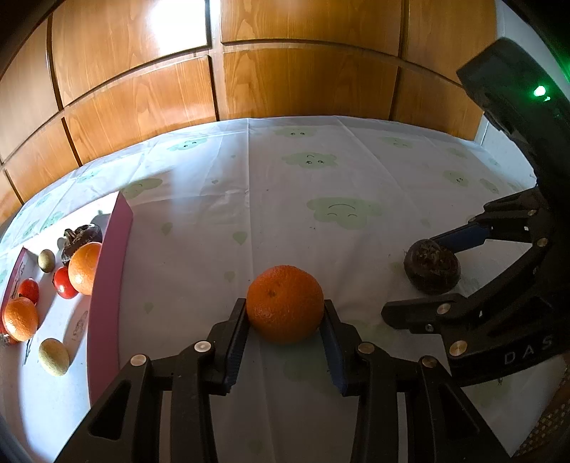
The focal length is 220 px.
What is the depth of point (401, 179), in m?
0.229
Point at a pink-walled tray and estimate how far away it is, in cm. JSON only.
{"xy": [107, 285], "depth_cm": 10.5}
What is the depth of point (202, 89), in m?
0.311
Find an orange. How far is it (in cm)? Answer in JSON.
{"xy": [285, 303], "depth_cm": 9.3}
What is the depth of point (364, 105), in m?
0.377
